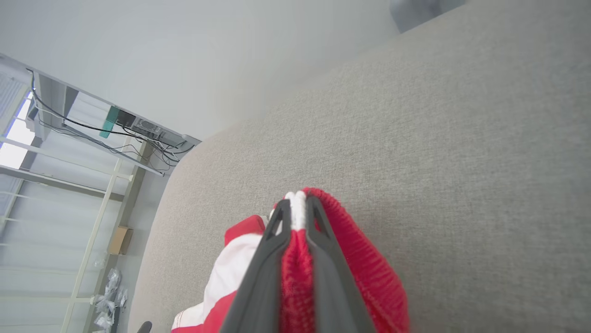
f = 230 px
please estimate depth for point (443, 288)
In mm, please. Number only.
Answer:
127
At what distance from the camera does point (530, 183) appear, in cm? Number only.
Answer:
11.9
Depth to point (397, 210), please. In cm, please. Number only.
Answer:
16.5
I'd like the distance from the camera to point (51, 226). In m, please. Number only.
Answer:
1.259
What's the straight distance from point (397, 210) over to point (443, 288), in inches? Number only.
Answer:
2.1
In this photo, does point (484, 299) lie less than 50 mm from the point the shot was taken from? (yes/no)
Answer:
No.
